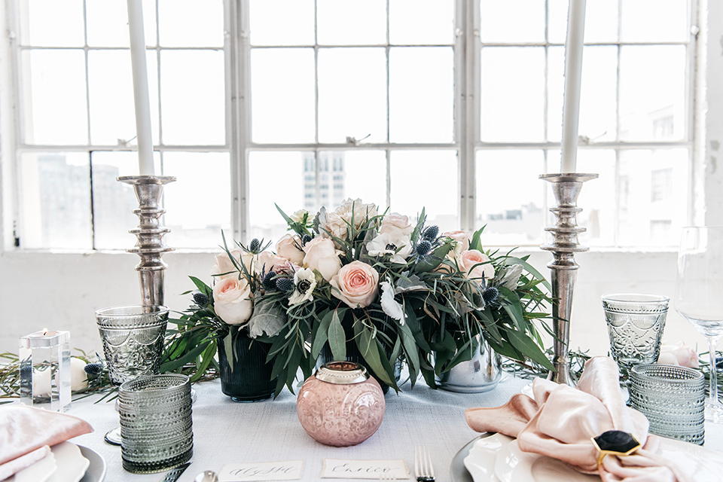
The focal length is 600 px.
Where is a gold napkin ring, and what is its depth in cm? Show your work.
Pixel: (614, 444)
Opposite edges: (595, 447), (639, 442)
Apparent span = √((639 - 595)² + (447 - 442)²) = 44 px
Real span ≈ 4.3 cm
Depth = focal length · real span / apparent span = 600 · 4.3 / 44 = 58.6 cm
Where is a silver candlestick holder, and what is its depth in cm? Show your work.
Pixel: (564, 264)
Opposite edges: (559, 382), (567, 174)
Apparent span = √((567 - 559)² + (382 - 174)²) = 208 px
Real span ≈ 30.3 cm
Depth = focal length · real span / apparent span = 600 · 30.3 / 208 = 87.4 cm
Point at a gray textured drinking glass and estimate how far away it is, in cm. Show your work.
Pixel: (155, 422)
Opposite edges: (151, 472), (160, 375)
Apparent span = √((160 - 151)² + (472 - 375)²) = 97 px
Real span ≈ 10.8 cm
Depth = focal length · real span / apparent span = 600 · 10.8 / 97 = 66.8 cm
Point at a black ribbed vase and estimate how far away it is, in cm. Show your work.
Pixel: (246, 370)
Opposite edges: (238, 331), (253, 401)
Apparent span = √((253 - 238)² + (401 - 331)²) = 72 px
Real span ≈ 10.4 cm
Depth = focal length · real span / apparent span = 600 · 10.4 / 72 = 86.7 cm
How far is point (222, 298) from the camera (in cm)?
80.7
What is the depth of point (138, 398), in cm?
65.3
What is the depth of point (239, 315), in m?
0.822
